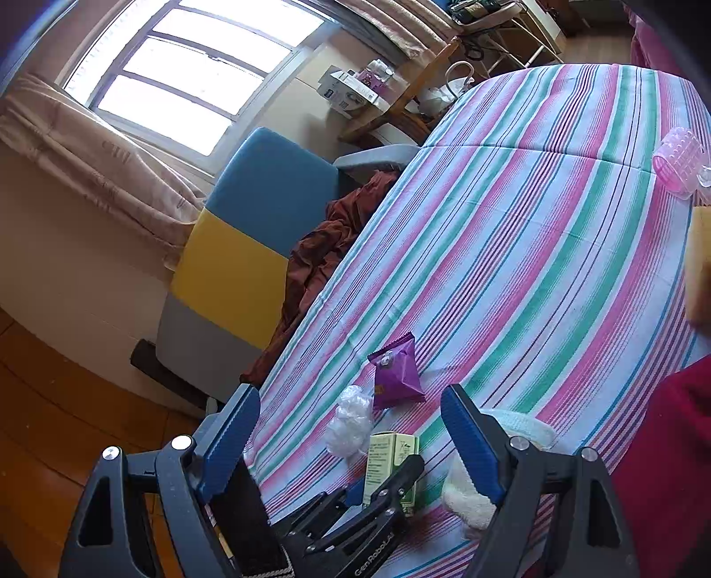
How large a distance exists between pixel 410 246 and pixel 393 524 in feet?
0.995

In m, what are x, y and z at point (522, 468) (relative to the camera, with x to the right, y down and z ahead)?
(0.049, 0.044, 0.056)

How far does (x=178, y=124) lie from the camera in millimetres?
920

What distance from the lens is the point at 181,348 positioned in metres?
1.037

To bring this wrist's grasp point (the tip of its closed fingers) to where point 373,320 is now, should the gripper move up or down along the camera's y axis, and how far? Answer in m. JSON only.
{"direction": "up", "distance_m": 0.025}

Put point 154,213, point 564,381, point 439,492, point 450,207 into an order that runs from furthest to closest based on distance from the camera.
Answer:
point 154,213 → point 450,207 → point 439,492 → point 564,381

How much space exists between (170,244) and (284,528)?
118.9 cm

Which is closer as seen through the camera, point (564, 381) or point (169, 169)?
point (564, 381)

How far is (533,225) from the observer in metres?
0.195

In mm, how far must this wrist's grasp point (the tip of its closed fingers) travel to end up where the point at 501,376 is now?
119

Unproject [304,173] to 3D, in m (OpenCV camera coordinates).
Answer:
(-0.160, -0.483, 0.869)

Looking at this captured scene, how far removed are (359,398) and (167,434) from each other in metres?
1.573

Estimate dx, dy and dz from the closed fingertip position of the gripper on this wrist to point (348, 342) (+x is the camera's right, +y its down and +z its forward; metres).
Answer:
(-0.002, 0.005, 0.231)

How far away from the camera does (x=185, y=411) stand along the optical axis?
56.71 inches

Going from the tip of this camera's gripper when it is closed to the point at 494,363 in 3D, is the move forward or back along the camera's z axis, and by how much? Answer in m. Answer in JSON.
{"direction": "forward", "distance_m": 0.054}

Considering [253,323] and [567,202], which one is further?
[253,323]

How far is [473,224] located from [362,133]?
30.97 inches

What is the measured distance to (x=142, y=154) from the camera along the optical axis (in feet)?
2.443

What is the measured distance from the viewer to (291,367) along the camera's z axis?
467mm

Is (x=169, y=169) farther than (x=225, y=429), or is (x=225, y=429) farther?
(x=169, y=169)

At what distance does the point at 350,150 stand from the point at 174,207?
82.3 cm

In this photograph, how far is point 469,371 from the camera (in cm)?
20.0

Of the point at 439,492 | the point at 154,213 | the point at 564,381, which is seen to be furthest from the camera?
the point at 154,213

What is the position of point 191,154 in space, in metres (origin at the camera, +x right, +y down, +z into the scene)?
(-0.761, -0.749, 0.996)

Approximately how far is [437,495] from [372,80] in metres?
1.329

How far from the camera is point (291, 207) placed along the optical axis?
2.948ft

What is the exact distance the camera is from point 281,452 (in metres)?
0.373
